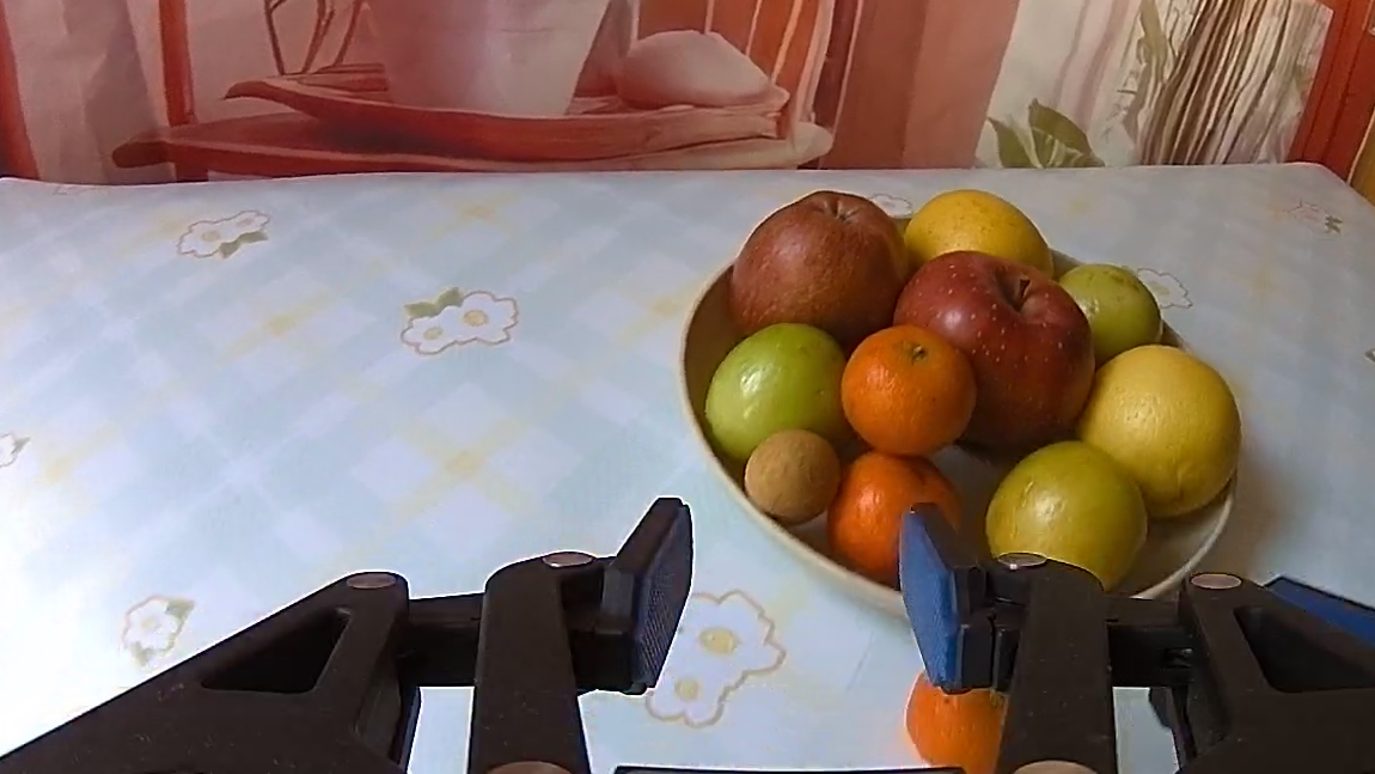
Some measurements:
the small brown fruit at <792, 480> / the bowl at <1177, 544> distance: 13 centimetres
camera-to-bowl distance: 26 centimetres
